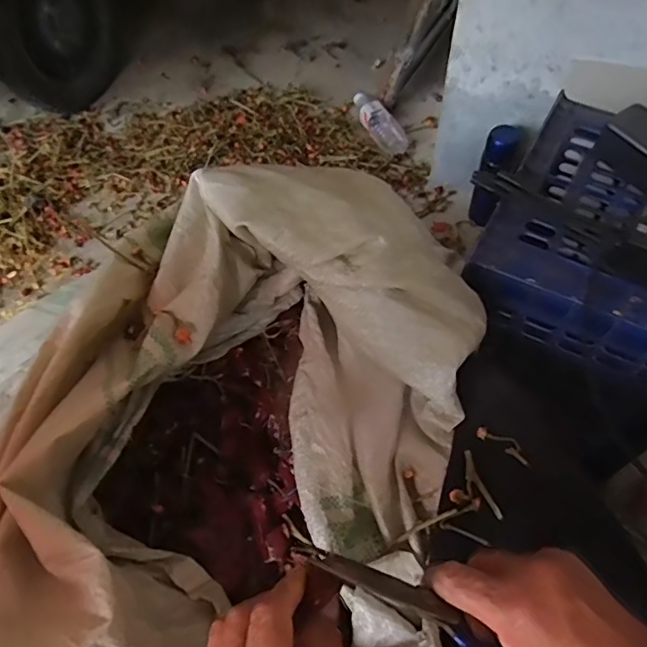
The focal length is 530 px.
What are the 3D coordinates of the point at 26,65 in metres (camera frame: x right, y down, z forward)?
(-0.711, -0.619, 1.265)

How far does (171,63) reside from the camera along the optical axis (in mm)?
1545

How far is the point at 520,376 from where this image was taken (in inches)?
25.18

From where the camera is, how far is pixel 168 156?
4.340 ft

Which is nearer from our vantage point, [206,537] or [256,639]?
[256,639]

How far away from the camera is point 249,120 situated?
1379 millimetres

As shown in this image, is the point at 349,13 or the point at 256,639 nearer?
the point at 256,639

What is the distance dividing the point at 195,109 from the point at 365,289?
1.193 metres

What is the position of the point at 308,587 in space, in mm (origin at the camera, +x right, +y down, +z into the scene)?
(-9, 156, 311)

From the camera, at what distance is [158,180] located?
127.2 cm

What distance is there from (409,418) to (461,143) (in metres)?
0.790

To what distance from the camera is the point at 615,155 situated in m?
0.597

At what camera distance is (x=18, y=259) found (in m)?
1.175

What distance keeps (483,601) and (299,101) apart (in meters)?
1.351

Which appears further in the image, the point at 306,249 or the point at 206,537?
the point at 206,537

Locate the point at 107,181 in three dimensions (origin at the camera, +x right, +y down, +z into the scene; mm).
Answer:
(-530, -349, 1293)

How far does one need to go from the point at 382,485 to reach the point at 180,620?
0.685 feet

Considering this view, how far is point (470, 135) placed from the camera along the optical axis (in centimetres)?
107.2

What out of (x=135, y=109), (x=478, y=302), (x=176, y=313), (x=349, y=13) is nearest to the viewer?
(x=176, y=313)

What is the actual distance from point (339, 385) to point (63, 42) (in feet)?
4.295

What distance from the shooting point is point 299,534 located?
20.20 inches

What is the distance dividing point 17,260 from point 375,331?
1.034m

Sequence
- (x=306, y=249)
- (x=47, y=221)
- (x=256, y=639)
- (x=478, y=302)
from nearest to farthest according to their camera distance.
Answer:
1. (x=256, y=639)
2. (x=306, y=249)
3. (x=478, y=302)
4. (x=47, y=221)
